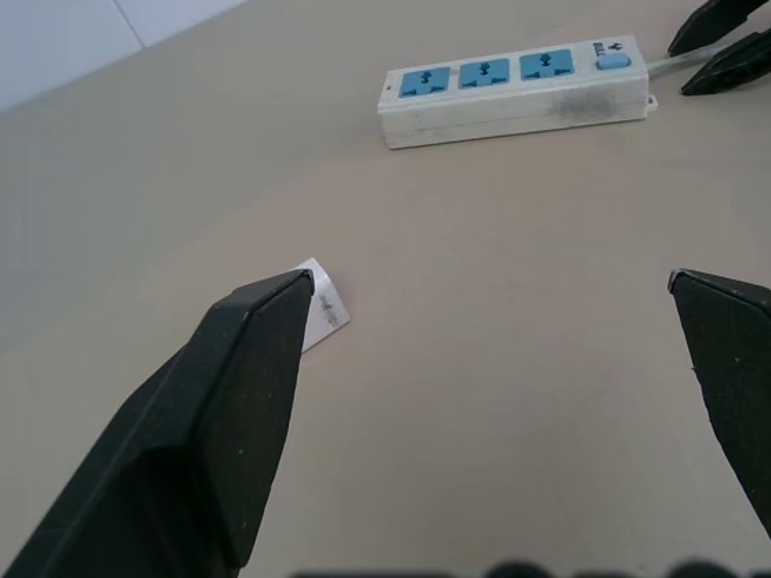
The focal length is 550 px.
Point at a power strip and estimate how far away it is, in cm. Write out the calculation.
Location: (583, 83)
Edge pixels: (379, 107), (648, 75)
Size in the image = √((648 - 379)² + (107 - 75)²) = 271 px
Actual size ≈ 16.7 cm
Depth = focal length · actual size / size in the image = 550 · 16.7 / 271 = 33.9 cm
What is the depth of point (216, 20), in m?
0.605
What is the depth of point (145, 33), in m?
0.585
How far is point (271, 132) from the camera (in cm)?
41.0
